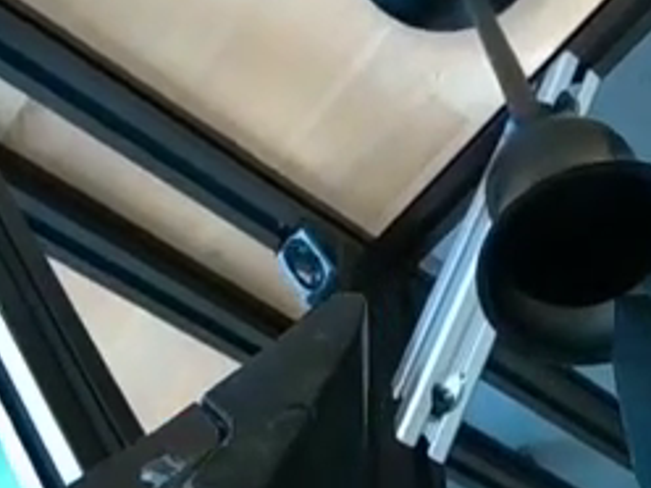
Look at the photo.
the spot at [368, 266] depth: 13.0in
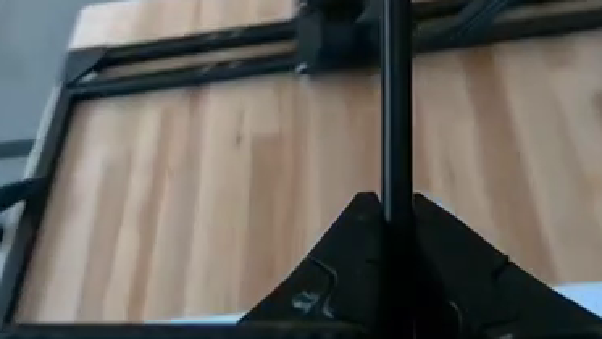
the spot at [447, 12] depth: 25.3in
